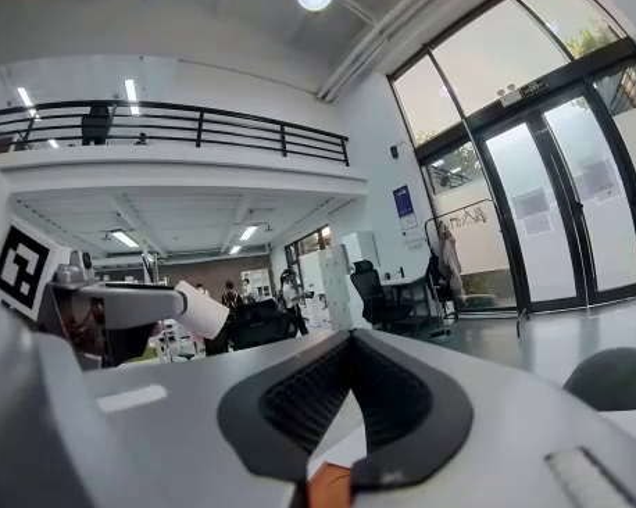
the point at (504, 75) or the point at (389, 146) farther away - the point at (389, 146)
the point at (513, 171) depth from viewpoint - 1.63m
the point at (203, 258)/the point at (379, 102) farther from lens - the point at (203, 258)
